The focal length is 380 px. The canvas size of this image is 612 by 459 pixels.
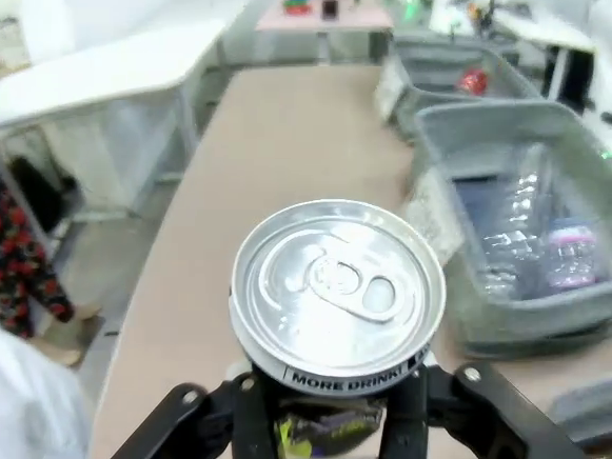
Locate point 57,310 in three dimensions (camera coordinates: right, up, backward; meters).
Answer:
(-0.928, -0.297, -1.193)

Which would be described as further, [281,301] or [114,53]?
[114,53]

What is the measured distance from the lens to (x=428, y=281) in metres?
0.106

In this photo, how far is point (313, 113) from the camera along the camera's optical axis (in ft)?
2.068

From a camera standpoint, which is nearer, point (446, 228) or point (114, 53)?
point (446, 228)

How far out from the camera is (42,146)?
6.067 ft

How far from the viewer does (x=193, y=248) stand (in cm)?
41.9

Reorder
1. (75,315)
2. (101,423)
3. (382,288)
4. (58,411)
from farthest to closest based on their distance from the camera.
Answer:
(75,315) > (58,411) > (101,423) > (382,288)

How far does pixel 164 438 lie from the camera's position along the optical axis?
0.083 metres

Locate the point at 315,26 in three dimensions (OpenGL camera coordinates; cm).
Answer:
(3.7, 86.7, -147.8)

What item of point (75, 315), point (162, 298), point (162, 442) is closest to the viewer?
point (162, 442)

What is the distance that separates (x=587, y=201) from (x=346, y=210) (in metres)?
0.421

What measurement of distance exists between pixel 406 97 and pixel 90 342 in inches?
56.89

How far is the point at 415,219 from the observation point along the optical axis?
0.394 metres

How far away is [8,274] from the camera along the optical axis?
0.948 meters

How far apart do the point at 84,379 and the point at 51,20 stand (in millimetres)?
1483

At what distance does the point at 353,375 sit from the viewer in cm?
8.8

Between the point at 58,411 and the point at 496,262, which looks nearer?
the point at 496,262

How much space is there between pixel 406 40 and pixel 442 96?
10.94 inches

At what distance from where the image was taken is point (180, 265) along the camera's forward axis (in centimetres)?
40.2

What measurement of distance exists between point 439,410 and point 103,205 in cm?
211.0

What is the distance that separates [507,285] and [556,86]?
1866mm

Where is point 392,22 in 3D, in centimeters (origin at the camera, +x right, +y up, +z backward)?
(40.5, 98.3, -159.9)
